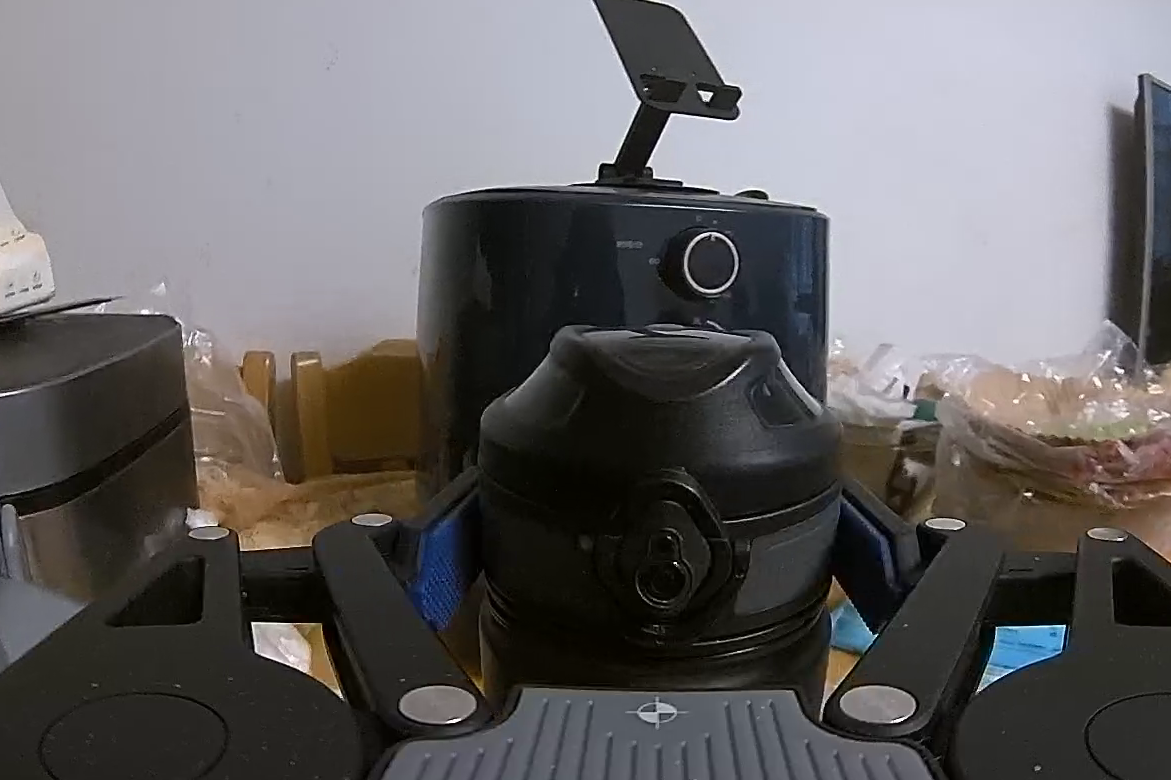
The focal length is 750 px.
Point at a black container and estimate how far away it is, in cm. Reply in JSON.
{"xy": [658, 480], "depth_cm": 9.7}
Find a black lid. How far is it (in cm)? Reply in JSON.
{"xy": [619, 408], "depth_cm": 10.2}
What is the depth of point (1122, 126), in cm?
122.6
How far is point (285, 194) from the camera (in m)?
0.69
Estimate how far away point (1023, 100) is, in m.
1.09
